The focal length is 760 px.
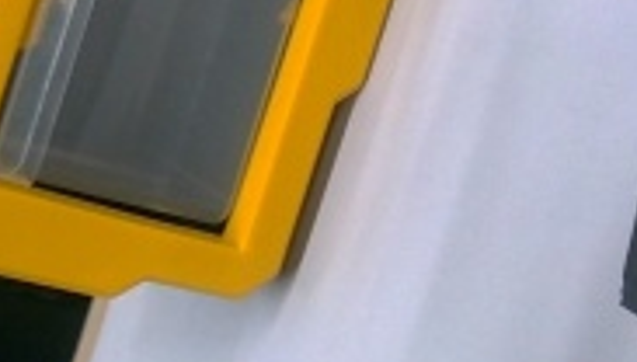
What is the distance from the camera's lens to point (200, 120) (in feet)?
0.775

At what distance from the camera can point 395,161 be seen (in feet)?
0.760

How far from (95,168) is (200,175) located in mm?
35

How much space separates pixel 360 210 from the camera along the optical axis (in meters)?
0.240

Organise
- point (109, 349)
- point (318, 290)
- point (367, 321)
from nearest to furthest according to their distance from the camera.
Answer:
point (367, 321) → point (318, 290) → point (109, 349)

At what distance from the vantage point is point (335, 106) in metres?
0.264

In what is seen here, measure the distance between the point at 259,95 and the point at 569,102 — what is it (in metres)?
0.099

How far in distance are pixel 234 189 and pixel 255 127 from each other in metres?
0.022

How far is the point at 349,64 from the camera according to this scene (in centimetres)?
24.7

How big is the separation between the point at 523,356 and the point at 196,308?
0.171 meters

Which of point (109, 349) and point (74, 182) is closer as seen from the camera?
point (74, 182)

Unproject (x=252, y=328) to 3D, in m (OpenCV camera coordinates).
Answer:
(-0.025, 0.053, 0.278)

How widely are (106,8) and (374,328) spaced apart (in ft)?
0.392

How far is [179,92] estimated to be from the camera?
0.231 meters

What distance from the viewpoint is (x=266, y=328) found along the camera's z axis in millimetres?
269

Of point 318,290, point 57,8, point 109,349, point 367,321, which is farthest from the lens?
point 109,349

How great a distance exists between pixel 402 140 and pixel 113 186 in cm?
8.7

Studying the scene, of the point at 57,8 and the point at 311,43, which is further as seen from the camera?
the point at 311,43

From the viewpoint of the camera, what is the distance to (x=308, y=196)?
26.7cm

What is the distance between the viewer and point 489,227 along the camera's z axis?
0.640 ft

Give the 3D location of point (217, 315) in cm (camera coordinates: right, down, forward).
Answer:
(-4.1, 5.3, 30.2)

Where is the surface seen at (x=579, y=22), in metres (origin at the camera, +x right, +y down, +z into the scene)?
(0.060, -0.037, 0.186)

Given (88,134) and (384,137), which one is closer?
(88,134)
